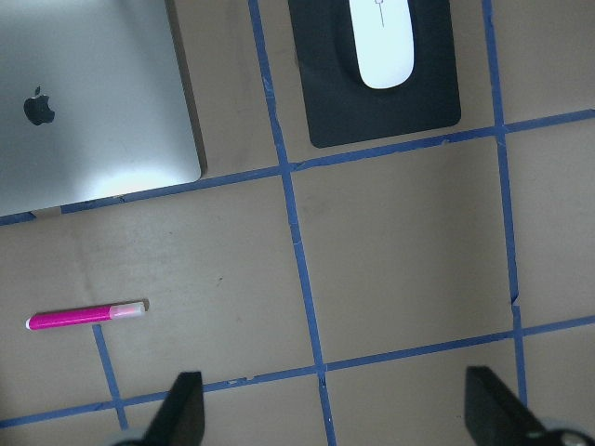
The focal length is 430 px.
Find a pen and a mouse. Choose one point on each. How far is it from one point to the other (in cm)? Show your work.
Pen: pixel (85, 316), depth: about 49.2 cm
Mouse: pixel (382, 45), depth: about 44.5 cm
Gap across the image: about 43.8 cm
Depth gap = 49.2 - 44.5 = 4.7 cm
Total distance = sqrt(gap across the image^2 + depth gap^2) = sqrt(43.8^2 + 4.7^2) = 44.1 cm
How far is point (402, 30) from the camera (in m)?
0.442
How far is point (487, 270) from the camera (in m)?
0.500
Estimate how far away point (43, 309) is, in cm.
49.9
